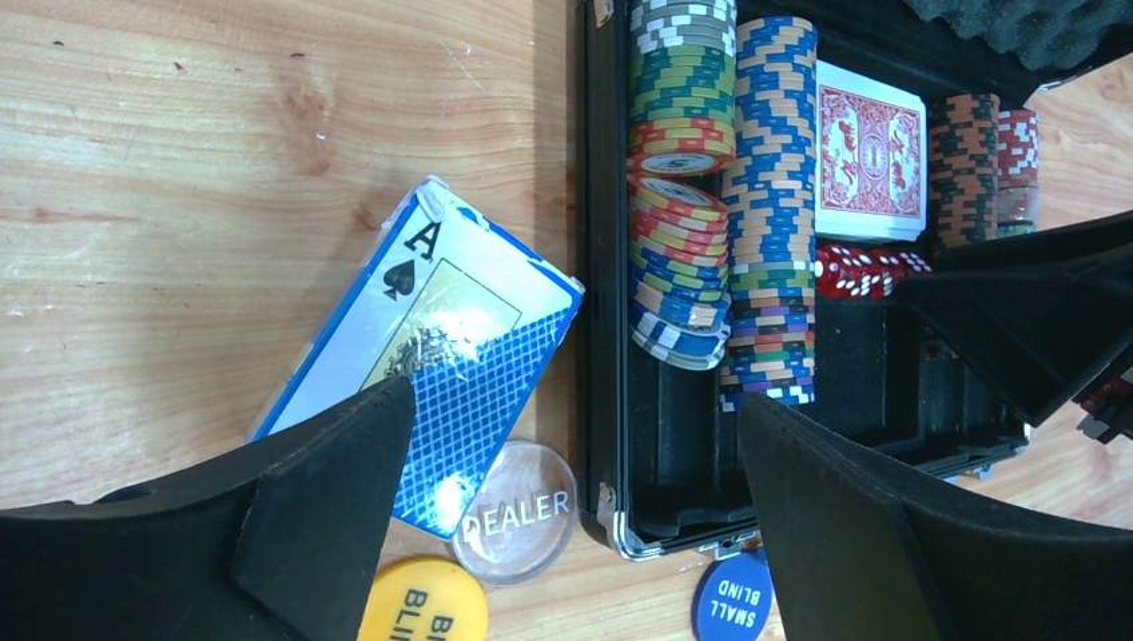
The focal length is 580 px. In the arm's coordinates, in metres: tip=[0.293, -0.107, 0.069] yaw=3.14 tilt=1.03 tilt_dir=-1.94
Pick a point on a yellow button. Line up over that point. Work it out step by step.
Yellow button: at (426, 606)
Where the gripper would land: (511, 388)
Offset right in the picture ~ -0.019 m
Offset up in the picture ~ -0.073 m
Picture right, in the arm's axes = (cos(yaw), sin(yaw)) = (cos(3.14), sin(3.14)) = (-1.000, 0.002)
Picture up, in the arm's axes = (-sin(yaw), cos(yaw)) = (-0.002, -1.000)
Move = offset right * picture right + offset up * picture up = -0.019 * (-1.000, 0.002) + (-0.073) * (-0.002, -1.000) = (0.019, 0.073) m
Target = tip + move = (0.293, -0.107) + (0.019, 0.073) = (0.312, -0.034) m
Distance to move = sqrt(0.019**2 + 0.073**2) = 0.075 m
Lined up before the move (within 0.02 m)? 0.075 >= 0.02, so no
